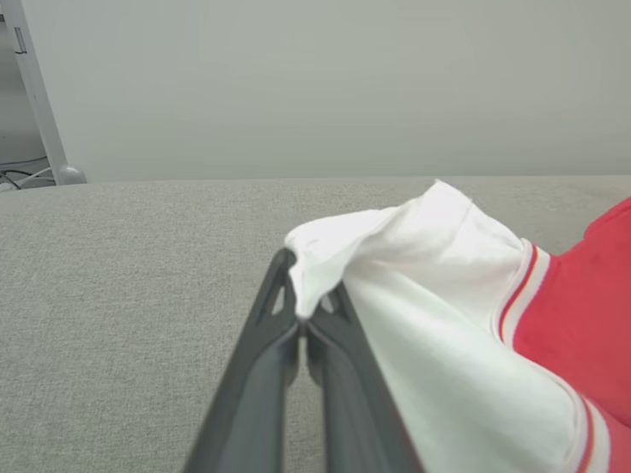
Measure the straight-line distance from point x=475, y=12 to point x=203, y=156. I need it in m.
The distance is about 0.434 metres.
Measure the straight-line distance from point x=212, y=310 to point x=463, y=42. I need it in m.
The distance is about 0.536 metres.
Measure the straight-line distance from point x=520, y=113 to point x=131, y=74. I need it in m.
The distance is about 0.582 metres.
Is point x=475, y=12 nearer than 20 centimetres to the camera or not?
No.
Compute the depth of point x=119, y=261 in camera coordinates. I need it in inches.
It's 11.6 inches away.
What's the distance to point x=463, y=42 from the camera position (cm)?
Close to 59.6 centimetres.
